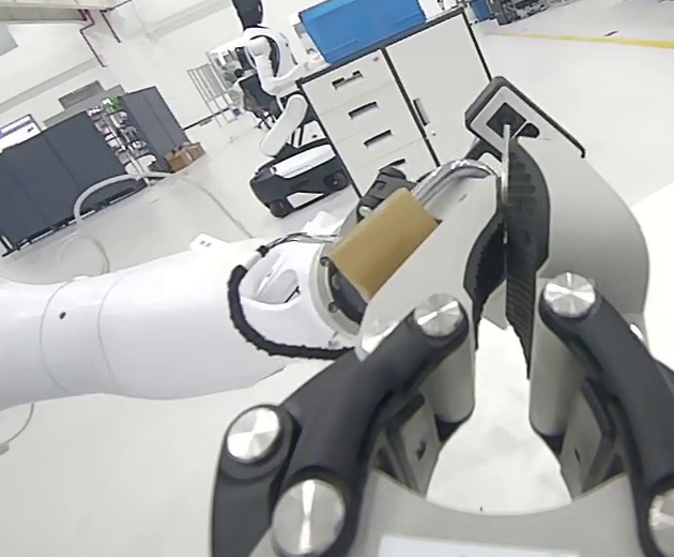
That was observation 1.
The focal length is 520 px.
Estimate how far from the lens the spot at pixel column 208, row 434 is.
Approximately 184 cm.
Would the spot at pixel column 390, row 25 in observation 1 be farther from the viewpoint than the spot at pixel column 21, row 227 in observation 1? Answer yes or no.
no
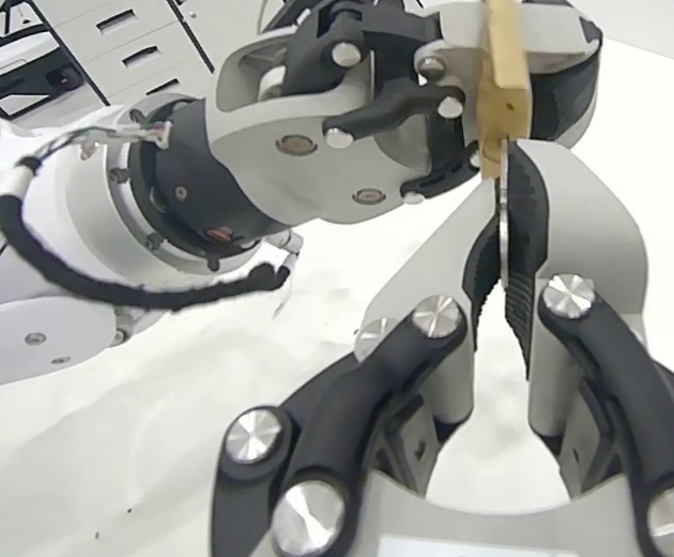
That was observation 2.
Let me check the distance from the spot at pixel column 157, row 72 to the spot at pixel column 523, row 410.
Approximately 172 cm.
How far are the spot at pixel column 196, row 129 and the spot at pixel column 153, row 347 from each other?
~27 cm
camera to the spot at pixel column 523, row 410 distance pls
I'd estimate 27 cm.
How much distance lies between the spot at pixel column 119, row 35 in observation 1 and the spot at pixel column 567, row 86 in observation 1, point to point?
~575 cm
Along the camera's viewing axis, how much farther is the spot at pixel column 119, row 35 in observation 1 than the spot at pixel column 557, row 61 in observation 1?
Roughly 291 cm.
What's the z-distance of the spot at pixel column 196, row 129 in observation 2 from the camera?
Roughly 19 cm.
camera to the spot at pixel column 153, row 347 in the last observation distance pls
Its depth is about 43 cm.
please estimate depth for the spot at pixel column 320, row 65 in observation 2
That's 15 cm.
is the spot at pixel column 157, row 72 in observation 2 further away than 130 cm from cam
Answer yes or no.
yes
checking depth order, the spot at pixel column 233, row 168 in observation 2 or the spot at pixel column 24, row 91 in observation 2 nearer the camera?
Closer: the spot at pixel column 233, row 168 in observation 2
